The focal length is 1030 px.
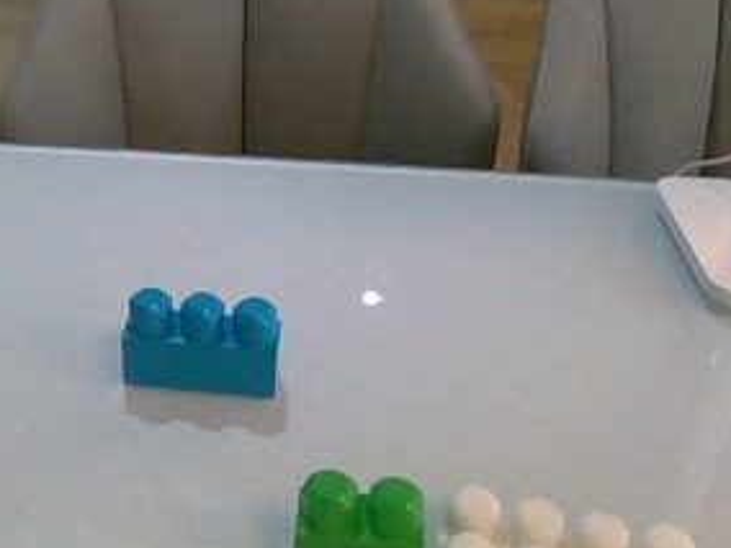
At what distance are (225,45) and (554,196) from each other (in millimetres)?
334

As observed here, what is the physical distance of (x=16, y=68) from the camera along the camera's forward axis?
3.004ft

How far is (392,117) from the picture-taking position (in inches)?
38.46

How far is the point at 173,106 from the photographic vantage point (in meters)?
0.969

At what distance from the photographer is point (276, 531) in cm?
55.2

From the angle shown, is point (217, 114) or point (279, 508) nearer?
point (279, 508)

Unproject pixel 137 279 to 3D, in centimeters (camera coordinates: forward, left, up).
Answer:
(73.1, 16.4, -0.4)

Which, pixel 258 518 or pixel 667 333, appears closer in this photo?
pixel 258 518

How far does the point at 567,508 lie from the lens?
586 mm

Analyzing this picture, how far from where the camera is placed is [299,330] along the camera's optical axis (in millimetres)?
697

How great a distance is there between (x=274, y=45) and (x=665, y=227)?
38.4 cm

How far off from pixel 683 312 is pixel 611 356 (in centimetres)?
8.5

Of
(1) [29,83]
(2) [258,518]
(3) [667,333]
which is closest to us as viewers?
(2) [258,518]

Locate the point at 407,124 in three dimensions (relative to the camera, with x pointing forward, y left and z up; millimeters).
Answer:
(976, -39, 142)

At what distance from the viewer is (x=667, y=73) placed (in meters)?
1.014

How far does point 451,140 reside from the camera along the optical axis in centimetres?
97.1

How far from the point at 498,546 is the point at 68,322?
31.8cm

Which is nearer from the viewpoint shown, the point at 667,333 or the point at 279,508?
the point at 279,508

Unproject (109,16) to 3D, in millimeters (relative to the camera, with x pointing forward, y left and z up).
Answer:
(923, 238, 239)

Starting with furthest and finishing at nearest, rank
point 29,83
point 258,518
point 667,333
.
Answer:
1. point 29,83
2. point 667,333
3. point 258,518

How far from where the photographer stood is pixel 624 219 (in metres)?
0.861

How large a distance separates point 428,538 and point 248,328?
0.504 feet

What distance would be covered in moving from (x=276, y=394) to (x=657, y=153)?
55.0 cm
